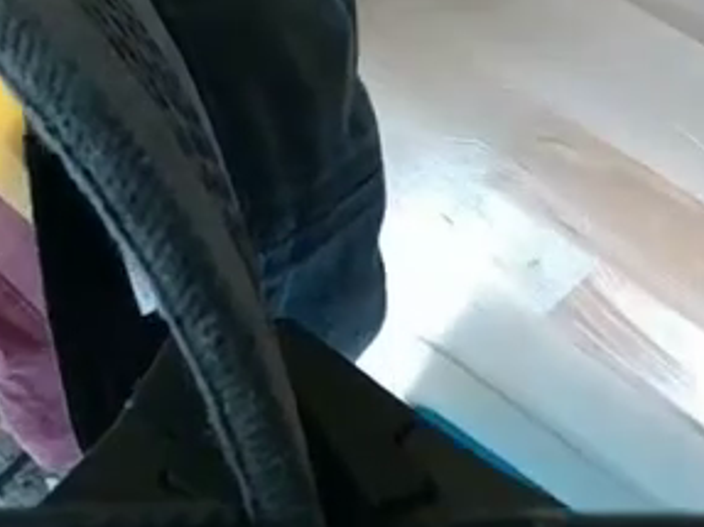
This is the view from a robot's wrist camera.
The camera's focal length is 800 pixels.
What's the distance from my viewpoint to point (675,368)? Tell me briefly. Along the camera's viewing axis, point (675,368) is 317 millimetres out.
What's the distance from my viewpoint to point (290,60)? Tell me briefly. Along the camera's viewing axis, point (290,60) is 120 millimetres out.
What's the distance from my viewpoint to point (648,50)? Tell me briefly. Along the camera's viewing axis, point (648,50) is 244 millimetres out.
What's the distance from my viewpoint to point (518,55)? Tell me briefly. Along the camera's viewing axis, point (518,55) is 265 millimetres out.
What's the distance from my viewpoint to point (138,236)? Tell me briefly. Along the camera's viewing axis, point (138,236) is 65 millimetres out.
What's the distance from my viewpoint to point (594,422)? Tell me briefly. Along the camera's viewing axis, point (594,422) is 358 millimetres out.
